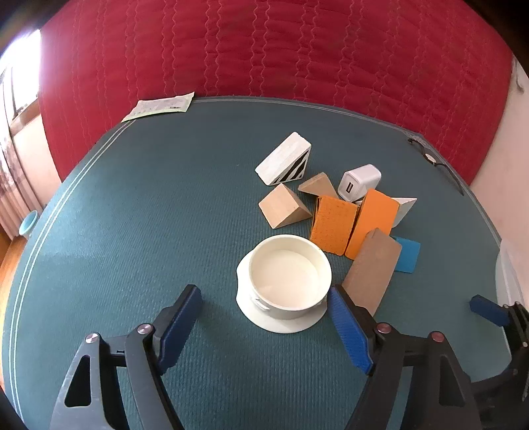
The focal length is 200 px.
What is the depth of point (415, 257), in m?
0.142
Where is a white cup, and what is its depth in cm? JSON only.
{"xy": [291, 275], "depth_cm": 11.6}
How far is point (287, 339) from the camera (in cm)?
11.1
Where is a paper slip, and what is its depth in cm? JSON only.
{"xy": [179, 103], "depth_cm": 32.7}
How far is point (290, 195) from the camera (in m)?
0.158
